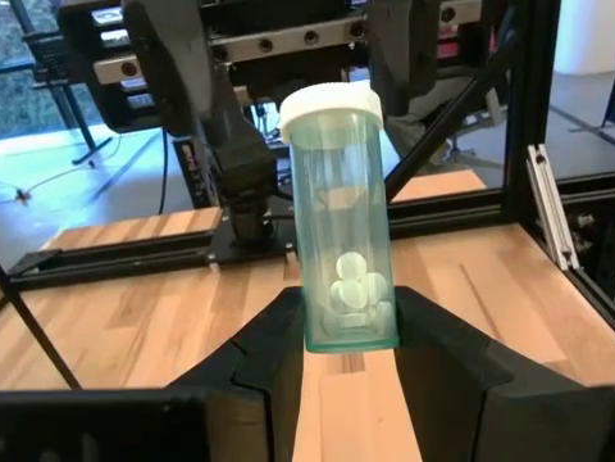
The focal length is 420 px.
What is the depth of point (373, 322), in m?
0.097
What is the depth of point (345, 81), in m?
0.208
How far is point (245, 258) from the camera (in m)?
0.561
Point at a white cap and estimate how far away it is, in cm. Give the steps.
Location: (336, 95)
Edge pixels: (280, 117), (379, 101)
Apparent size = sqrt((379 - 280)**2 + (117 - 101)**2) = 100 px
Actual size ~ 2.5 cm
Distance from the camera = focal length * actual size / apparent size = 420 * 2.5 / 100 = 10.5 cm
